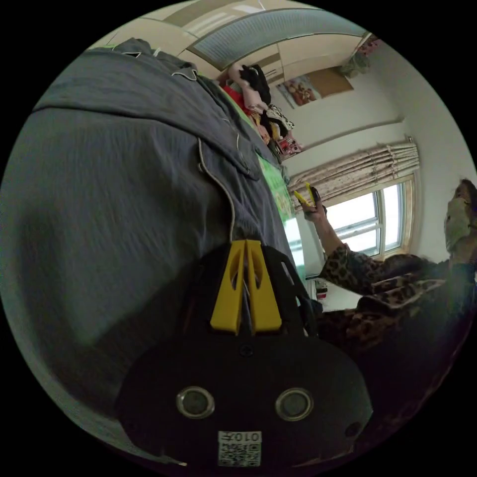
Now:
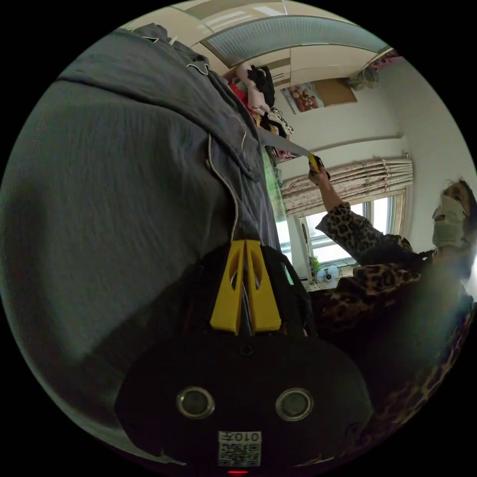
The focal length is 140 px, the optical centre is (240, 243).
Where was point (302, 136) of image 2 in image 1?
[303, 131]
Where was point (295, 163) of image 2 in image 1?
[300, 158]
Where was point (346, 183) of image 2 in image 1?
[353, 173]
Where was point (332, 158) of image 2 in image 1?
[337, 149]
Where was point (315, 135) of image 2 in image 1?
[316, 128]
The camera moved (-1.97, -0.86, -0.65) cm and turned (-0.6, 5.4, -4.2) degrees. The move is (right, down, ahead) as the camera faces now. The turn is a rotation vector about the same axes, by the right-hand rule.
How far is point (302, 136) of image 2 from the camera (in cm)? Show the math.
Match in image 1: (303, 131)
Lens distortion: too large to triangulate
Depth by eye ≈ 166.6 cm
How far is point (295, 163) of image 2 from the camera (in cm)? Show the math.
Match in image 1: (300, 158)
Lens distortion: too large to triangulate
Depth by eye ≈ 187.8 cm
